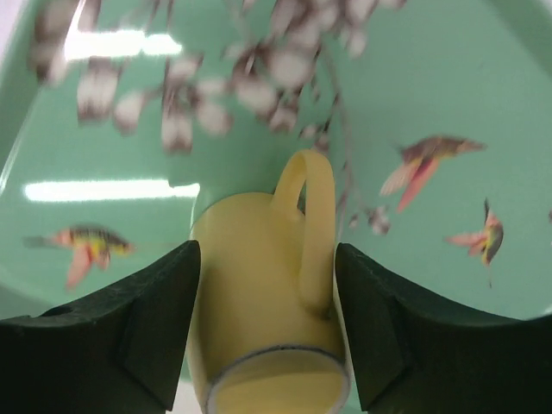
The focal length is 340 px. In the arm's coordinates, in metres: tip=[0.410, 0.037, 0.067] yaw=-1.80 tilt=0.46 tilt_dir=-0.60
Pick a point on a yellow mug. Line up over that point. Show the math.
Yellow mug: at (265, 351)
Where the gripper would land: (267, 248)
Error right in the picture ≈ -0.008 m
Error up in the picture ≈ -0.011 m
Picture right, in the arm's axes = (cos(yaw), sin(yaw)) = (cos(-1.80), sin(-1.80)) = (-0.227, -0.974)
Picture up, in the arm's axes = (-sin(yaw), cos(yaw)) = (0.974, -0.227)
Move = error right * picture right + error up * picture up = -0.008 * (-0.227, -0.974) + (-0.011) * (0.974, -0.227) = (-0.009, 0.010) m
New position = tip + move = (0.410, 0.037) + (-0.009, 0.010) = (0.401, 0.047) m
Distance to move = sqrt((-0.009)^2 + 0.010^2) = 0.013 m
Lined up before the move (within 0.02 m)? 0.013 < 0.02, so yes
